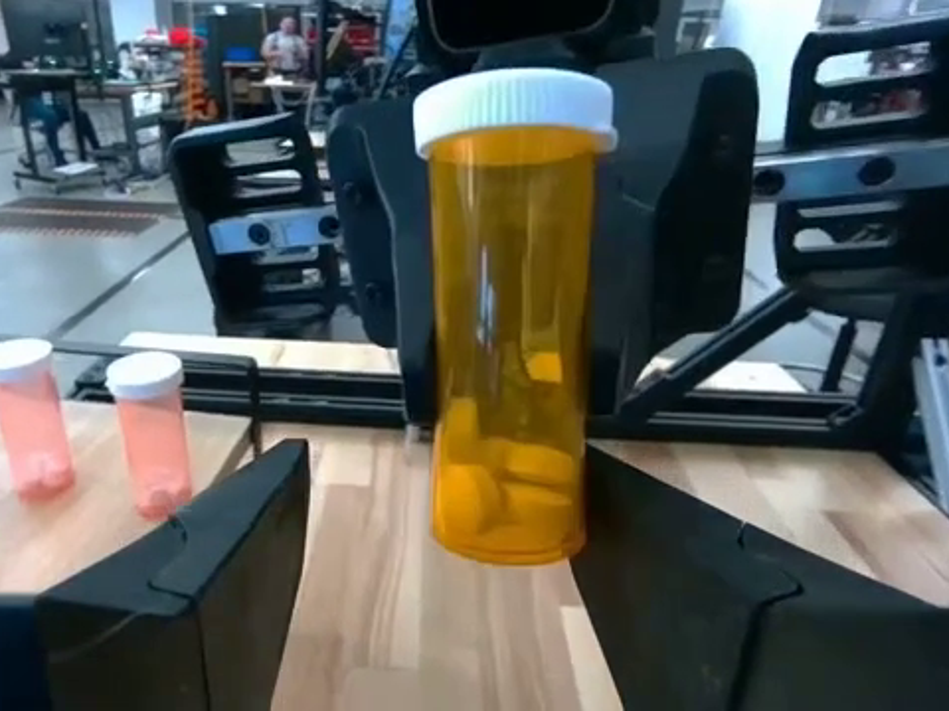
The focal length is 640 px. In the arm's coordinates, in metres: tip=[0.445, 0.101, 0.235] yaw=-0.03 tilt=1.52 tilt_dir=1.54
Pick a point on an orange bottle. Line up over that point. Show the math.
Orange bottle: pixel (511, 318)
Where the gripper would land: (445, 472)
Offset right in the picture ≈ 0.007 m
Offset up in the picture ≈ -0.011 m (measured parallel to the ground, though from here the point appears above the landing spot)
Picture right, in the arm's axes = (cos(yaw), sin(yaw)) = (cos(-0.03), sin(-0.03)) = (1.000, -0.030)
Picture up, in the arm's axes = (-sin(yaw), cos(yaw)) = (0.030, 1.000)
Move = offset right * picture right + offset up * picture up = 0.007 * (1.000, -0.030) + (-0.011) * (0.030, 1.000) = (0.007, -0.011) m
Target = tip + move = (0.445, 0.101) + (0.007, -0.011) = (0.452, 0.090) m
Length of the move = sqrt(0.007^2 + (-0.011)^2) = 0.013 m
Lined up already (within 0.02 m)? 0.013 < 0.02, so yes
